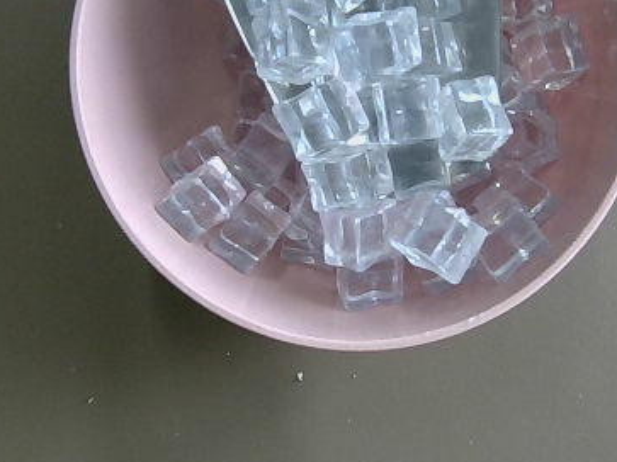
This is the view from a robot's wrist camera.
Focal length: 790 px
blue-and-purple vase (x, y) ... Can't see any blue-and-purple vase.
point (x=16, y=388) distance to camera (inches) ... 15.0
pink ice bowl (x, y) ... (x=153, y=77)
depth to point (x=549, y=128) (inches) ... 12.5
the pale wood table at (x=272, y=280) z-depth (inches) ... Not in this picture.
